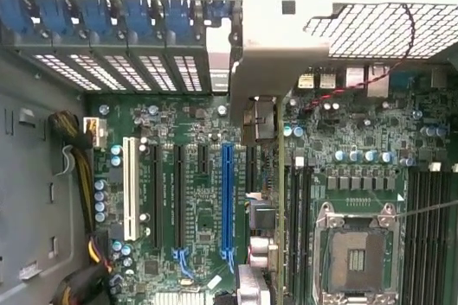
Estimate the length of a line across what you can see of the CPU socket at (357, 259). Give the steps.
Real size ~ 7.8 cm
Endpoints: (312, 259), (398, 259)
Size in the image = 398 - 312 = 86 px
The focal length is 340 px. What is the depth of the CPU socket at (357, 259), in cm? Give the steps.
Distance = focal length * real size / size in the image = 340 * 7.8 / 86 = 30.8 cm
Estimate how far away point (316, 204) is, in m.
0.301
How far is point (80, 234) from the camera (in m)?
0.286
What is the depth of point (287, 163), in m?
0.279
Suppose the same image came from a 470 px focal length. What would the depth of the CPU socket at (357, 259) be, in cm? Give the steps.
Distance = focal length * real size / size in the image = 470 * 7.8 / 86 = 42.6 cm
